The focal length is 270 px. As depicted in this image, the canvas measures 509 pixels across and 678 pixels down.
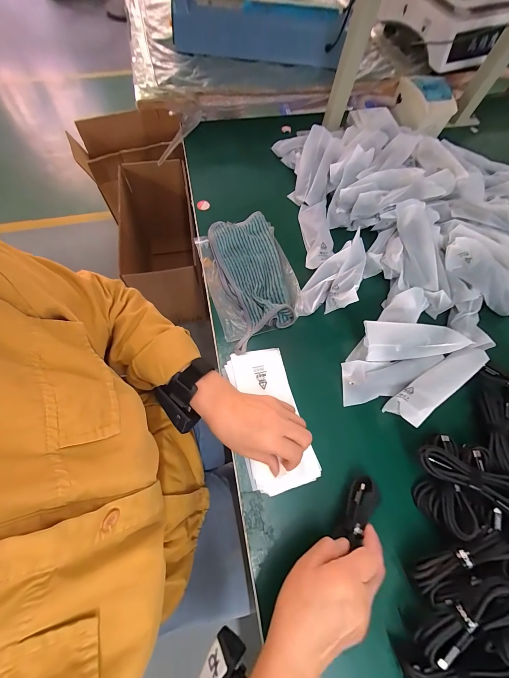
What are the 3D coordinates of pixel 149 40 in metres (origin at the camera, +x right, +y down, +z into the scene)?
(-0.258, -0.724, 0.599)

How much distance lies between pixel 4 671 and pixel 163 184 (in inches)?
50.63

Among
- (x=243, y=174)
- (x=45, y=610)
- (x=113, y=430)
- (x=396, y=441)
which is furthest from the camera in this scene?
(x=243, y=174)

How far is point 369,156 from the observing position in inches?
18.98

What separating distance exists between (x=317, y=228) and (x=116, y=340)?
0.381m

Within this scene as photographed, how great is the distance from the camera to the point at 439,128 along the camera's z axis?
576mm

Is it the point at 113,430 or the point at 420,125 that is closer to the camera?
the point at 113,430

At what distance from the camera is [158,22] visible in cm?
59.9

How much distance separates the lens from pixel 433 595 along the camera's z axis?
0.998 feet

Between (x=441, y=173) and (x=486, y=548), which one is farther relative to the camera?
(x=441, y=173)

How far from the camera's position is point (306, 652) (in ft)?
0.796

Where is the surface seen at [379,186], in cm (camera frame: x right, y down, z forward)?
(21.3, -26.6, 46.1)

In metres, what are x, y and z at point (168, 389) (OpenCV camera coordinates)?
(-0.121, 0.068, 0.360)

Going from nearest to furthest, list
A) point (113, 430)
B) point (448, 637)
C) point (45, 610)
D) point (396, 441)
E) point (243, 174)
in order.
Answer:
1. point (45, 610)
2. point (113, 430)
3. point (448, 637)
4. point (396, 441)
5. point (243, 174)

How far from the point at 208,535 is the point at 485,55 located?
1.050 meters

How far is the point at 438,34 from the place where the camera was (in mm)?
530

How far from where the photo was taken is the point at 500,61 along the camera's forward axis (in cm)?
52.7

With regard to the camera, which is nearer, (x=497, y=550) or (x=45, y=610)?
(x=45, y=610)

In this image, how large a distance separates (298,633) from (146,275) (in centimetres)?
83.7

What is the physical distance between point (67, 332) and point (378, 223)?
0.501 meters

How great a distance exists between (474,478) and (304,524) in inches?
8.06

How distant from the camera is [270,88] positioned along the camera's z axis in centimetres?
53.0

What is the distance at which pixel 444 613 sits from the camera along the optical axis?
0.960 ft
